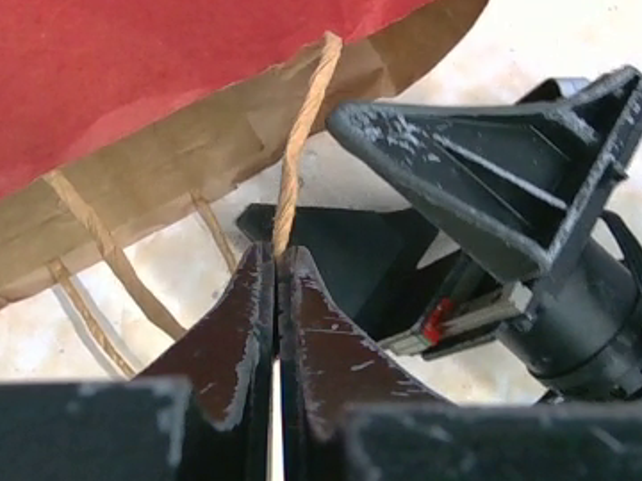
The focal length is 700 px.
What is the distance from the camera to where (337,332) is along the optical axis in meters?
0.10

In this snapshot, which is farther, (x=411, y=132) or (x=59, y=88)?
(x=411, y=132)

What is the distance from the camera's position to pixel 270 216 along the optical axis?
0.31 metres

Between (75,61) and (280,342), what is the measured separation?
119mm

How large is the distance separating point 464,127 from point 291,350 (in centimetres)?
15.4

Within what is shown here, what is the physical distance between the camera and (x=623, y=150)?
9.26 inches

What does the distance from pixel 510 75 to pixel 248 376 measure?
0.36 meters

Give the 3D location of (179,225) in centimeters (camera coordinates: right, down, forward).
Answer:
(-6.6, -0.7, 32.3)

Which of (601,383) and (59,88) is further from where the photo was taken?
(601,383)

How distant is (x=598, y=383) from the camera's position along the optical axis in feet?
0.89

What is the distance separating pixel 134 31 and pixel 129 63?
0.033 feet

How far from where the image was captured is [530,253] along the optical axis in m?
0.21

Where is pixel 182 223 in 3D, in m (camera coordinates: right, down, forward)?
(-0.065, -0.008, 0.324)

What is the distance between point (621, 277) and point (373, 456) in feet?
0.88

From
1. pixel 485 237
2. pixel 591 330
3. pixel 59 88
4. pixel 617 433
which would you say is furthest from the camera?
pixel 591 330

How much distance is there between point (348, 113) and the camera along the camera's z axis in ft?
0.69

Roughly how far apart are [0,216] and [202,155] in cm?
9.5

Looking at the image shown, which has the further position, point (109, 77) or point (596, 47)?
point (596, 47)

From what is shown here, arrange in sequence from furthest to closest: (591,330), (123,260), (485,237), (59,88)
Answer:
(123,260)
(591,330)
(485,237)
(59,88)

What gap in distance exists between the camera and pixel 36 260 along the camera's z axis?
29.9 centimetres

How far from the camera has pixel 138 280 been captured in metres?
0.31

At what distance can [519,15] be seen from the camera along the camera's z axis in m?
0.41

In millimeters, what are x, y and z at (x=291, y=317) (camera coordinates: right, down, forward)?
(-4, 11, 104)
